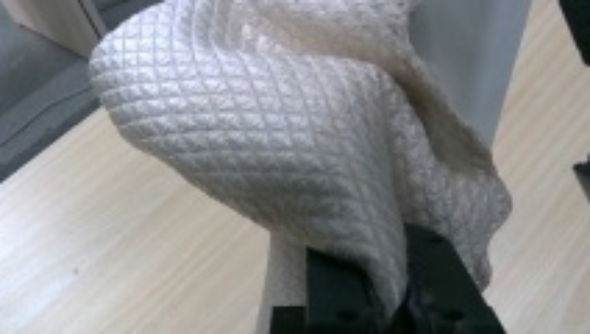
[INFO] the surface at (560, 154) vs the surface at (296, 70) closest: The surface at (296, 70)
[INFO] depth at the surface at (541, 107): 34.6 centimeters
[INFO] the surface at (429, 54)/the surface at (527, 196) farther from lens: The surface at (527, 196)
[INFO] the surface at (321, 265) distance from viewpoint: 8.7 centimeters
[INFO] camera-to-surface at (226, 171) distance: 8.3 centimeters
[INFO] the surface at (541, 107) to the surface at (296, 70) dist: 29.6 centimeters
